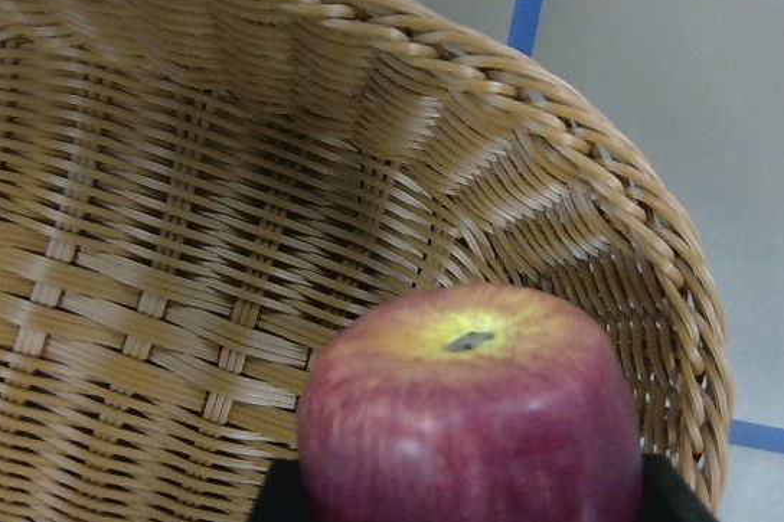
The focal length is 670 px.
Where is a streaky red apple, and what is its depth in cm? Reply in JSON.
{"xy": [469, 452], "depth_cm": 12.4}
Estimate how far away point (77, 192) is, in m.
0.226
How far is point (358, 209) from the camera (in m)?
0.235
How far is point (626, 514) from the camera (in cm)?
12.9
